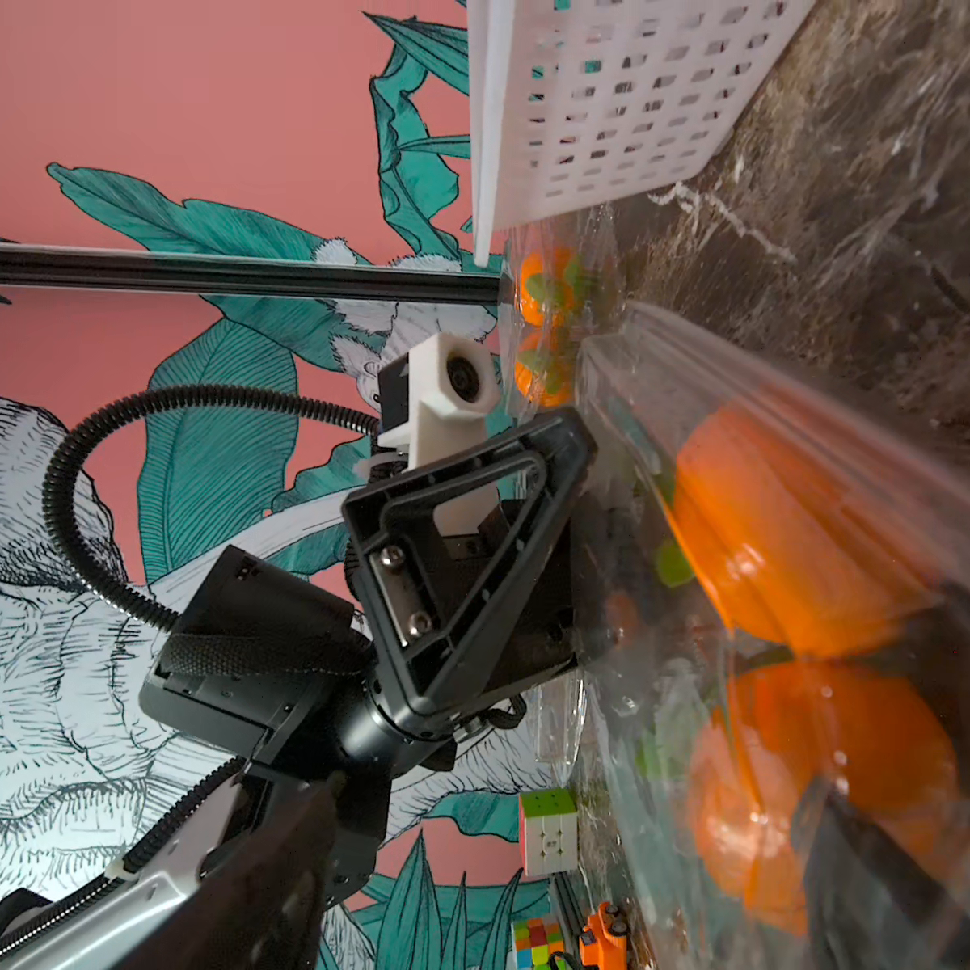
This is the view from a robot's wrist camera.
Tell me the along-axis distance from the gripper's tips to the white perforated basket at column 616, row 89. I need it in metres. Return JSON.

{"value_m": 0.146}

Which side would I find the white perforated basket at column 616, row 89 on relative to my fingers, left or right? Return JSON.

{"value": "right"}

